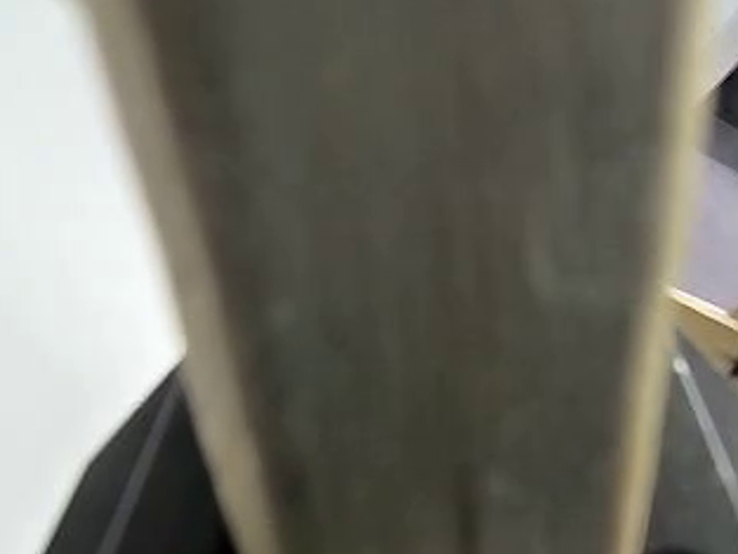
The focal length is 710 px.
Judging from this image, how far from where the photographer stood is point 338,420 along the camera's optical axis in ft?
0.164

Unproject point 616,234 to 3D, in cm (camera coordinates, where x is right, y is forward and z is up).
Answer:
(1.5, 4.4, 0.3)

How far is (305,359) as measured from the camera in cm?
4.8

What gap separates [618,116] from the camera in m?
0.040

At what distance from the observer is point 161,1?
3.8cm

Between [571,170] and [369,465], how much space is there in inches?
0.98

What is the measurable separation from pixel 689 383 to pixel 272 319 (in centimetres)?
4.5

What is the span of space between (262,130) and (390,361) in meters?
0.017

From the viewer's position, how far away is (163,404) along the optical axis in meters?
0.072

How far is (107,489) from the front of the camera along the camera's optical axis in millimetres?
65

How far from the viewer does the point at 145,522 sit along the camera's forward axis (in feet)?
0.199

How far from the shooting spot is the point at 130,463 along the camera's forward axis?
0.219 feet

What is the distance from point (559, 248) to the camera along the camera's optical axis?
44 millimetres

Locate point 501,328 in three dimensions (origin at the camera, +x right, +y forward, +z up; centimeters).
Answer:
(0.9, 4.6, -0.3)

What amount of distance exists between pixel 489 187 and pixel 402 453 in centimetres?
2.0

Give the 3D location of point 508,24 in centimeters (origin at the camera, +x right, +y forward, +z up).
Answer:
(0.8, 3.8, 1.4)

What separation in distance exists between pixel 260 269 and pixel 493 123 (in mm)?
17
